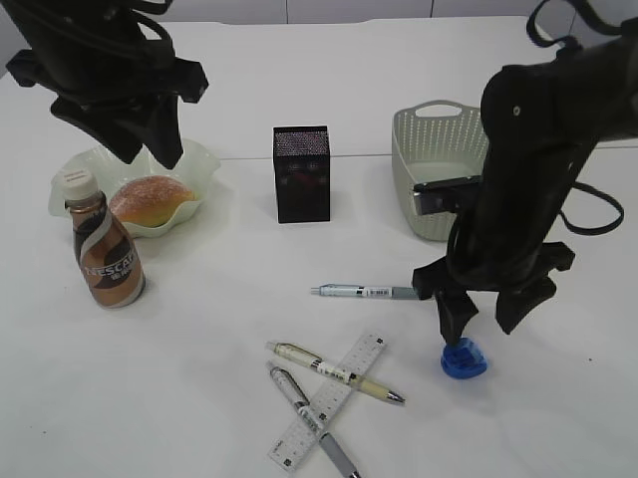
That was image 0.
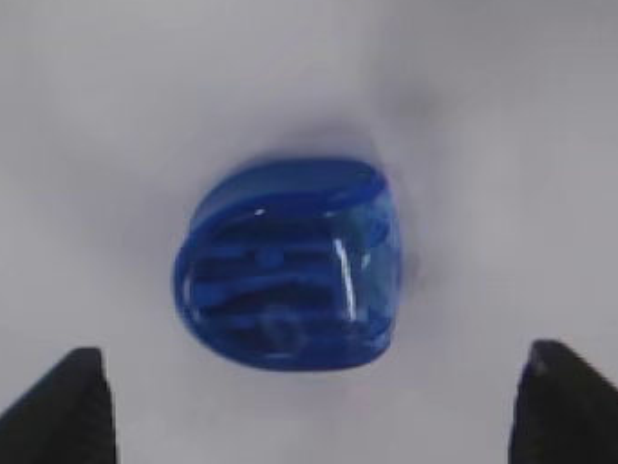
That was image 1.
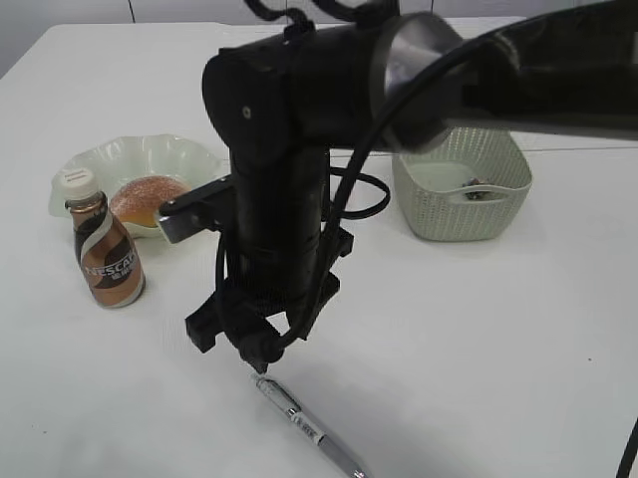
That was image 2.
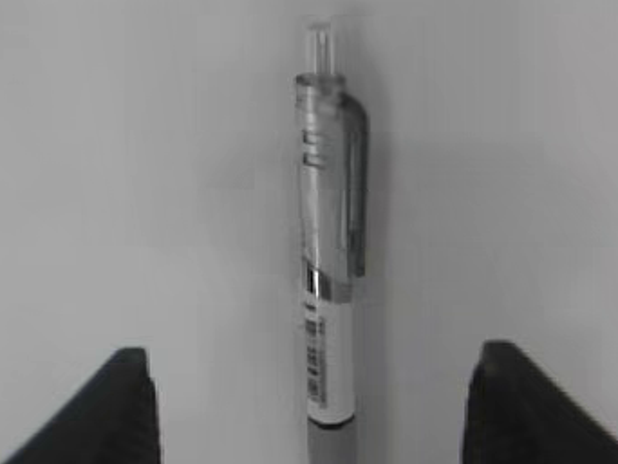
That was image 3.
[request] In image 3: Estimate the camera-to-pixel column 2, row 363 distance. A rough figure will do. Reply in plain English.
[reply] About 9 inches.
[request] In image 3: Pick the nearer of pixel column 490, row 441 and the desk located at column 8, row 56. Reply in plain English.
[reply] That's pixel column 490, row 441.
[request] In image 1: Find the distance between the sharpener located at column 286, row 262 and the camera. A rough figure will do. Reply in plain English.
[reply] 6 inches.
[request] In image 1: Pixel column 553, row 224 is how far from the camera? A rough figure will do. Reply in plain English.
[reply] About 7 inches.
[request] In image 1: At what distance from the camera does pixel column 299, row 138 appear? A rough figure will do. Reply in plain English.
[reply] It's about 6 inches away.
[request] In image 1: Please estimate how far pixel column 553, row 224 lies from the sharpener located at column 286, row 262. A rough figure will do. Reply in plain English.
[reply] Estimated: 2 inches.
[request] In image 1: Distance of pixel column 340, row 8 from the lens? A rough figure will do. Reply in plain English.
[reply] Around 6 inches.
